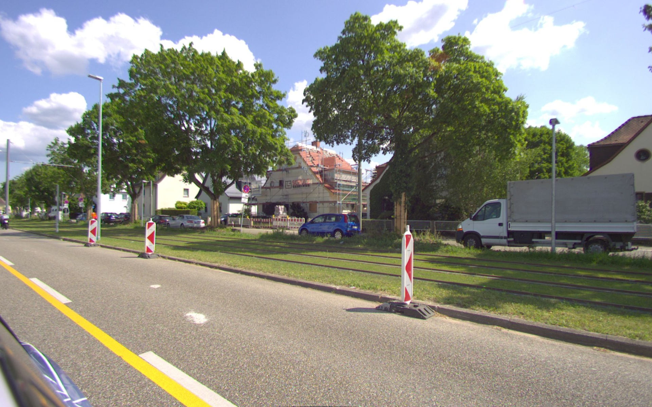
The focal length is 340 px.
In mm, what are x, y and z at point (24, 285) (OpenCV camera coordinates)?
(-5785, 1577, 6620)

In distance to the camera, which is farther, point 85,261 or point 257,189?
point 257,189

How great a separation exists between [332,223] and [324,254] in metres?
6.49

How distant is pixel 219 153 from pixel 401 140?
13814 millimetres

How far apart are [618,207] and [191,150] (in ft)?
82.8

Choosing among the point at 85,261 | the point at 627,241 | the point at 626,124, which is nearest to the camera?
the point at 85,261

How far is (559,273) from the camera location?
27.7 ft

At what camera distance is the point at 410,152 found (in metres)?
16.8

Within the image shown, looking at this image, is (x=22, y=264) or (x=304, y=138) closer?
(x=22, y=264)

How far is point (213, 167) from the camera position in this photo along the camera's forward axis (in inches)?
958

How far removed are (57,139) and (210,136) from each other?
103ft

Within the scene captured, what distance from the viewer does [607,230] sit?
1127cm

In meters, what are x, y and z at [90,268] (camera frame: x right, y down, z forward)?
(-6.14, 1.70, 9.01)

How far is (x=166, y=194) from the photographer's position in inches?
2421

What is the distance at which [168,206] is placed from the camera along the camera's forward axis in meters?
61.7

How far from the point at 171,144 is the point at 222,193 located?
18.5 ft

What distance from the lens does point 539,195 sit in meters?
12.6

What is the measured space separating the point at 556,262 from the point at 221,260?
33.5ft

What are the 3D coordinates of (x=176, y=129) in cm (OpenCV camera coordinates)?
(-1076, -525, 2516)

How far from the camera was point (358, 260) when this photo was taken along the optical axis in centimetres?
1094

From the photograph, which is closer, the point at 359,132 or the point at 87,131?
the point at 359,132

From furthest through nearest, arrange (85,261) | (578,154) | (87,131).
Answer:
(578,154) > (87,131) > (85,261)

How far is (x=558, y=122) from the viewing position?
11.6m
